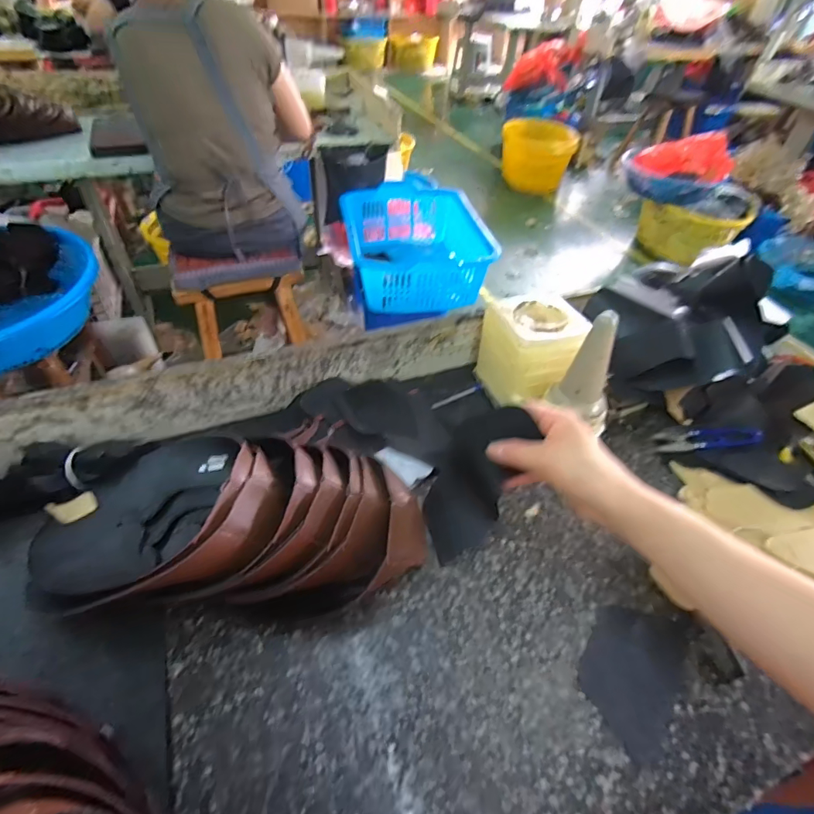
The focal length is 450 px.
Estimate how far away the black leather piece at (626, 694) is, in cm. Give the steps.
Endpoints: (633, 609), (633, 761)
Real size: about 13.0 cm
Size in the image = 761 - 609 = 152 px
Depth = focal length * real size / size in the image = 450 * 13.0 / 152 = 38.5 cm
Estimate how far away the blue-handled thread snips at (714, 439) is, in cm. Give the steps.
Endpoints: (653, 444), (762, 432)
Real size: about 13.3 cm
Size in the image = sqrt((762 - 653)^2 + (444 - 432)^2) = 110 px
Depth = focal length * real size / size in the image = 450 * 13.3 / 110 = 54.4 cm
